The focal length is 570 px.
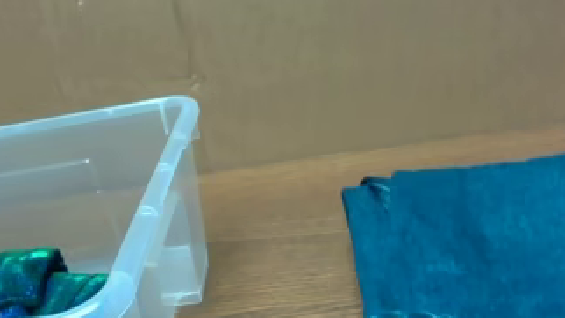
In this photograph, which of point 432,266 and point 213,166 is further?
point 213,166

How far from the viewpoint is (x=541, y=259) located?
0.342 meters

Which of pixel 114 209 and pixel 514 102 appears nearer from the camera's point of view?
pixel 114 209

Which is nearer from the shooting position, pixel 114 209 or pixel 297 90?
pixel 114 209

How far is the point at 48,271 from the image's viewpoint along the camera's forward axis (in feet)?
1.312

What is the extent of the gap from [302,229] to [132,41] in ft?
0.896

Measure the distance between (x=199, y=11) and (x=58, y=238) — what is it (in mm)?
270

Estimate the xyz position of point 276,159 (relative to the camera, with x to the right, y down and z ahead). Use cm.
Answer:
(-0.9, 0.0, 65.0)

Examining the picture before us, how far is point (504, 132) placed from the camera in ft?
2.087

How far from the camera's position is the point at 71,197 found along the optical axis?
0.467 meters

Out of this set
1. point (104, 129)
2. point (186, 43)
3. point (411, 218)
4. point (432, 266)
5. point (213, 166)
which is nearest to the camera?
point (432, 266)

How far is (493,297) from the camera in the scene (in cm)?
30.5

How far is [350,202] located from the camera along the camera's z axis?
0.424m

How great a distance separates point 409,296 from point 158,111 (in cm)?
23.8

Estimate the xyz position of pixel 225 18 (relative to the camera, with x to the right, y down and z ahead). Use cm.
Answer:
(-6.0, -14.4, 59.3)

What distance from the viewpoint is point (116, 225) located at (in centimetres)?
47.6

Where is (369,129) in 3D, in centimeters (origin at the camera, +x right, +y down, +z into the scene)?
(9.2, -3.2, 63.8)

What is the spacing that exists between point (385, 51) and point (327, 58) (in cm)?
5.9

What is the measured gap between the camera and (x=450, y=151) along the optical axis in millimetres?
614

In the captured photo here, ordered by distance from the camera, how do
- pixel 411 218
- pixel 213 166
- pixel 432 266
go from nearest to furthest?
pixel 432 266 < pixel 411 218 < pixel 213 166

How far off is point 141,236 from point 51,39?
0.420 meters

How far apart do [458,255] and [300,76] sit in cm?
32.2

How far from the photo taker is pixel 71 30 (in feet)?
1.943
